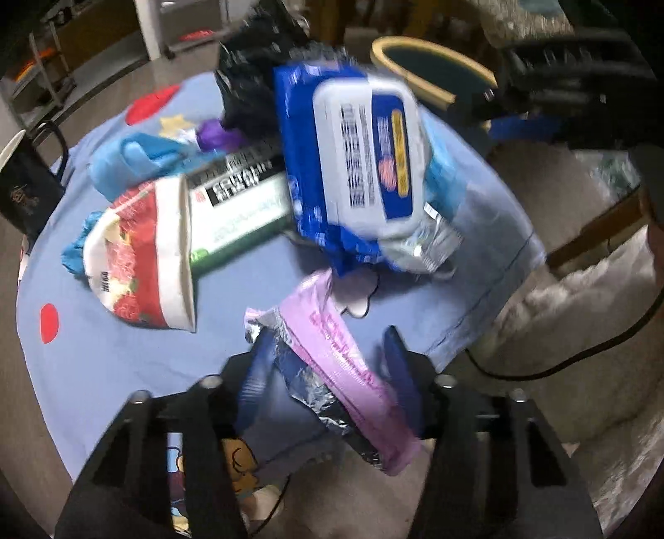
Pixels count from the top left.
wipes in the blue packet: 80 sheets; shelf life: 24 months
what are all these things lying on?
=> a round table with a light blue cloth
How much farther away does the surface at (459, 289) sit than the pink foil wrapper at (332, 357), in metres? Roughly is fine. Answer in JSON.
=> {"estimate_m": 0.04}
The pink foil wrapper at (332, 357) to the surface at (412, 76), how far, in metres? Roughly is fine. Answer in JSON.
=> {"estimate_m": 0.30}
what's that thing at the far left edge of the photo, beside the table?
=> it's a black mug with a handle.
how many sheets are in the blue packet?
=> the blue packet has 80 sheets.
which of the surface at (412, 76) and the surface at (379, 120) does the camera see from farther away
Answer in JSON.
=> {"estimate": "surface at (412, 76)"}
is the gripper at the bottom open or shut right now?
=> it's open, with a gap between its two fingers.
